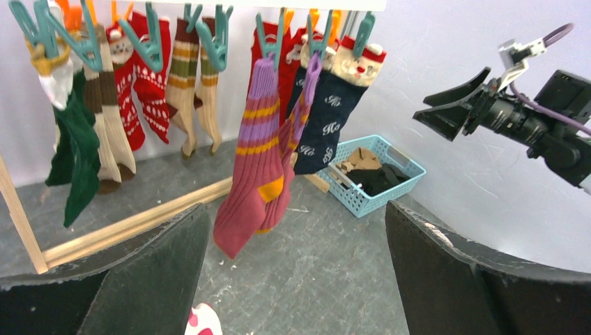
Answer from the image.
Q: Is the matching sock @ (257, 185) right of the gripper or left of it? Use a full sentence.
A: Relative to the gripper, the matching sock @ (257, 185) is on the left.
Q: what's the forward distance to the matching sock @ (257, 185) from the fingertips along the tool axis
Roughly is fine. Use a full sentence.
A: Depth-wise, along the approach, the matching sock @ (257, 185) lies in front of the fingers by 16 cm.
